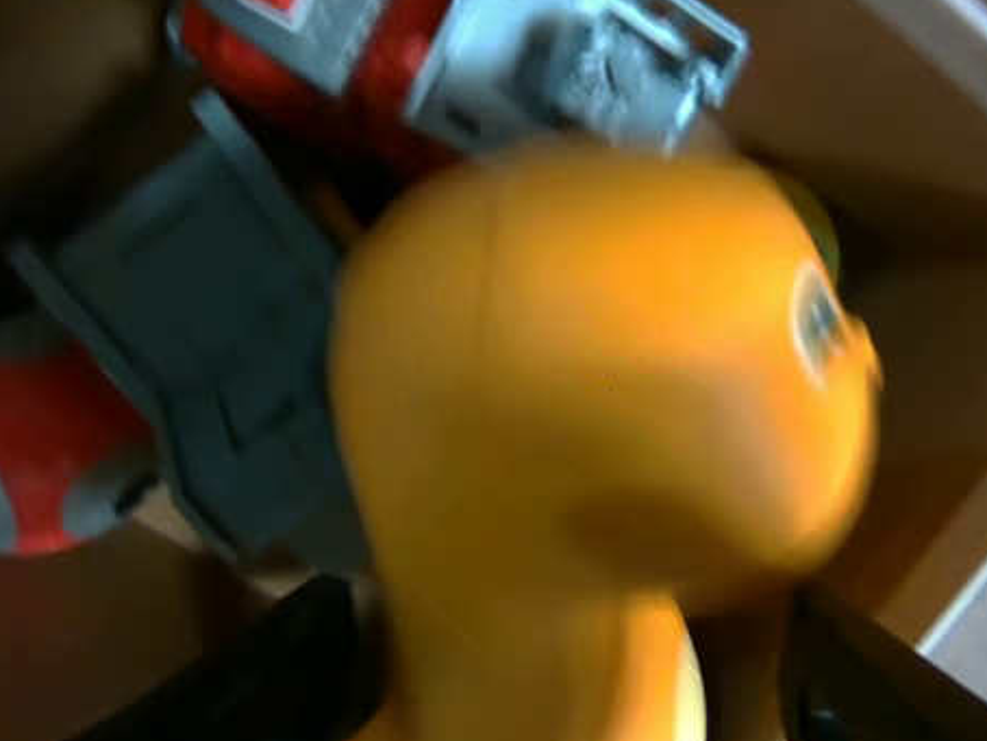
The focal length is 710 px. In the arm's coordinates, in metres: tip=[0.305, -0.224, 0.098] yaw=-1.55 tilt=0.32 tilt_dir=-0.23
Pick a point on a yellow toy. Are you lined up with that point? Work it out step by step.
Yellow toy: pixel (605, 366)
Where the gripper would land: (549, 615)
Error right in the picture ~ 0.005 m
Error up in the picture ~ 0.037 m
Picture right, in the arm's axes = (cos(yaw), sin(yaw)) = (cos(-1.55), sin(-1.55)) = (0.021, -1.000)
Picture up, in the arm's axes = (-sin(yaw), cos(yaw)) = (1.000, 0.021)
Move = error right * picture right + error up * picture up = 0.005 * (0.021, -1.000) + 0.037 * (1.000, 0.021) = (0.037, -0.004) m
Target = tip + move = (0.305, -0.224) + (0.037, -0.004) = (0.342, -0.228) m
Distance to move = sqrt(0.037**2 + (-0.004)**2) = 0.037 m
Lined up (within 0.02 m)? 0.037 >= 0.02, so no
